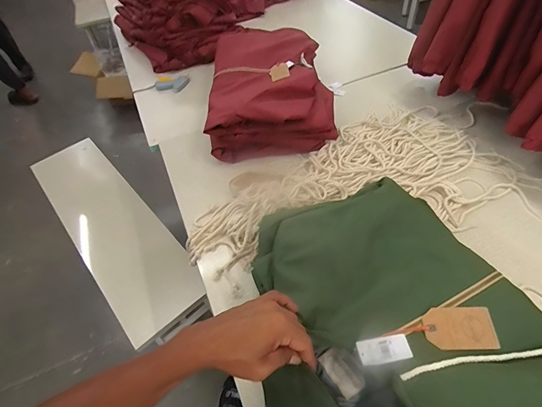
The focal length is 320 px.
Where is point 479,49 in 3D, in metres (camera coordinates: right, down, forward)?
(0.526, -0.387, 0.794)

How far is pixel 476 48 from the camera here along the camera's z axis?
0.802 meters

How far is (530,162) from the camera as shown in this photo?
2.711 ft

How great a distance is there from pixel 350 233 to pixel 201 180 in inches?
19.61

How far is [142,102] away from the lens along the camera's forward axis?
1113 millimetres

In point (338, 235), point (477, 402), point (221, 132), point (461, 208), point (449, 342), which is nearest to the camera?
point (477, 402)

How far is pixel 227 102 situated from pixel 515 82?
733 millimetres

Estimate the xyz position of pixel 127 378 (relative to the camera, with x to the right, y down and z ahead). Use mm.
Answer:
(-144, 176, 318)

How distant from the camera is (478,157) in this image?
0.847 metres

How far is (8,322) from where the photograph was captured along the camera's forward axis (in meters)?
1.630

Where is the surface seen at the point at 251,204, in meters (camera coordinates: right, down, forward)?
(-0.046, 0.003, 0.730)

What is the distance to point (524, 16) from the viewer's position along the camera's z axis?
0.712 meters

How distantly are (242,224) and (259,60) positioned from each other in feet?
1.976

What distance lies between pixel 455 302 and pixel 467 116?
0.721 m

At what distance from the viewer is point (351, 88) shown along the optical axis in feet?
3.705

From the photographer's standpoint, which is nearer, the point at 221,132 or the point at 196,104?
the point at 221,132

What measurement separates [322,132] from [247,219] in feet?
1.147

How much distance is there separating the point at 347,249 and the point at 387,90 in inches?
32.18

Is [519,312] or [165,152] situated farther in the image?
[165,152]

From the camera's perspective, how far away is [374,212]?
0.572 meters

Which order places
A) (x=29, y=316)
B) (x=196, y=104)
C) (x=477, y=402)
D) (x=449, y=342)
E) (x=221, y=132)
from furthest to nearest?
1. (x=29, y=316)
2. (x=196, y=104)
3. (x=221, y=132)
4. (x=449, y=342)
5. (x=477, y=402)

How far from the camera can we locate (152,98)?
3.722 feet

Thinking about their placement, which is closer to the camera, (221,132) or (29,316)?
(221,132)
